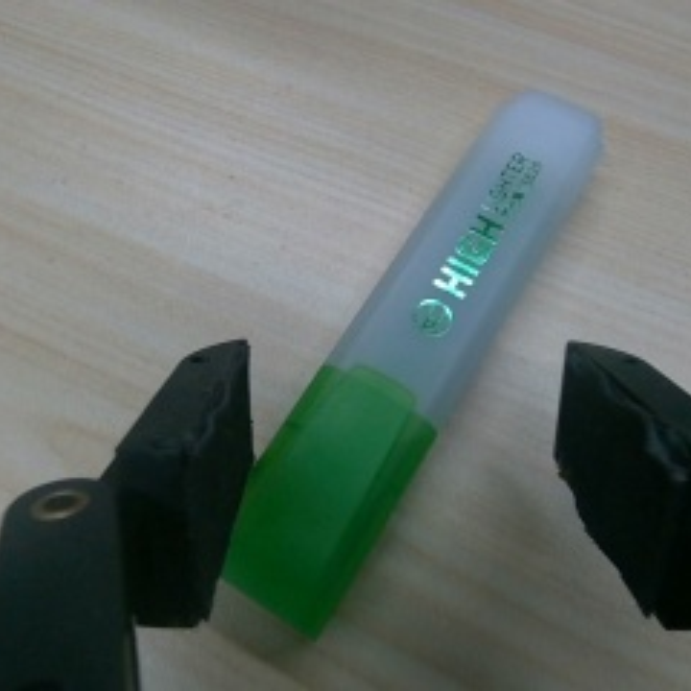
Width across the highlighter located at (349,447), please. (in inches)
Around 1.0 in, I'd say.
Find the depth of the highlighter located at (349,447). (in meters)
I'd estimate 0.110 m.
